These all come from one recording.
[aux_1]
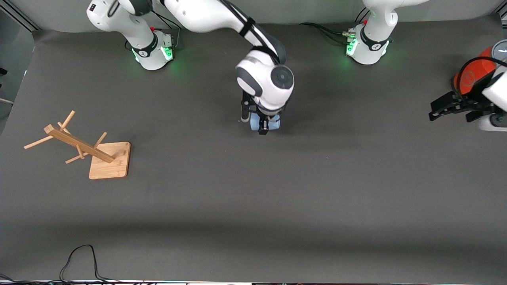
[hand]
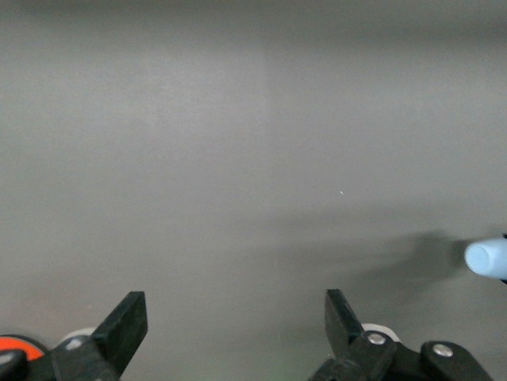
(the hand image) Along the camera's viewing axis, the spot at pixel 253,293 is 24.4 inches out.
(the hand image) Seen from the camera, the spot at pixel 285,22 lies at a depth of 21.3 inches.
